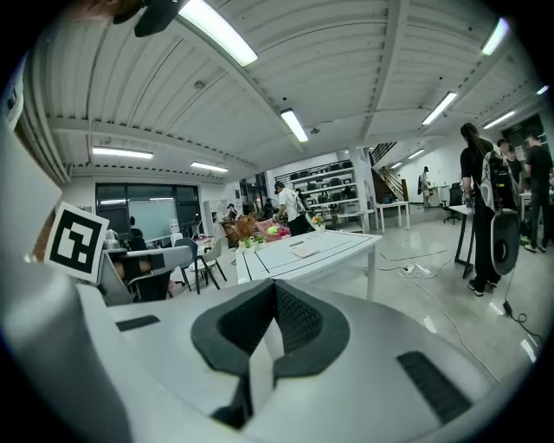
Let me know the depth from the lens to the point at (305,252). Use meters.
0.66m
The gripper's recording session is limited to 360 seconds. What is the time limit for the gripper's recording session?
360 seconds
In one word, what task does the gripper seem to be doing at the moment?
Nothing
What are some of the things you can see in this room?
There are white tables, chairs, shelves, ceiling lights, cables on the floor, a plant and several people.
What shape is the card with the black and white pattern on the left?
Square
